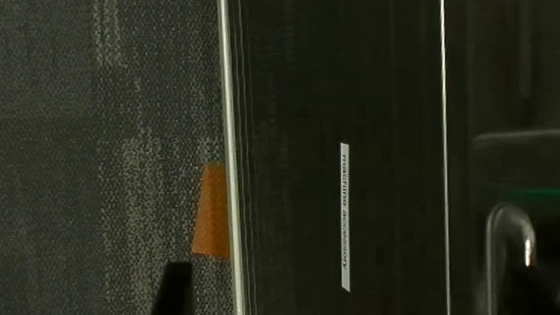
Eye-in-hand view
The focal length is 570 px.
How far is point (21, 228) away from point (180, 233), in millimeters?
Just about 213 millimetres.
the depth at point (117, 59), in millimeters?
779 millimetres from the camera.
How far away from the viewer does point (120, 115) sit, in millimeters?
780 millimetres or so.
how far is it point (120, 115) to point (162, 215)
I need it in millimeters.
Somewhere around 150 millimetres.
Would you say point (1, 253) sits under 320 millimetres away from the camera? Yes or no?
No.
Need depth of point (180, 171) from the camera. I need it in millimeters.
I'd say 804 millimetres.
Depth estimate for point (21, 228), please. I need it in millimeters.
I'd estimate 742 millimetres.
